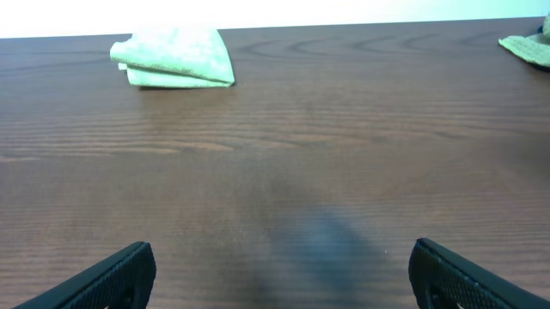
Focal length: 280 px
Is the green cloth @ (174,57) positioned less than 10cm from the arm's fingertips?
no
